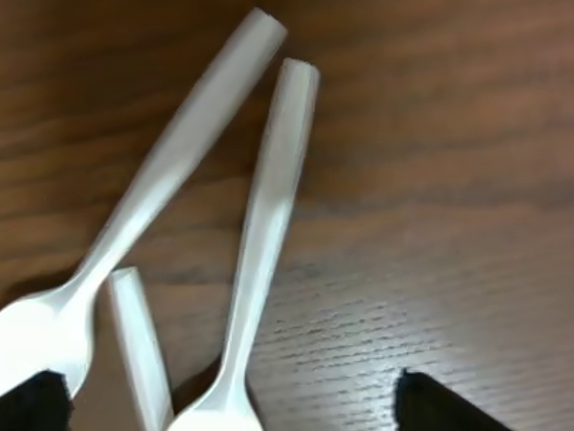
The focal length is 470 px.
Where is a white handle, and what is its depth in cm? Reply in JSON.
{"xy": [282, 153], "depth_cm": 14.0}
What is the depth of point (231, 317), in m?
0.15
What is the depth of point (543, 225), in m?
0.14
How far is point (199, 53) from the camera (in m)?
0.14
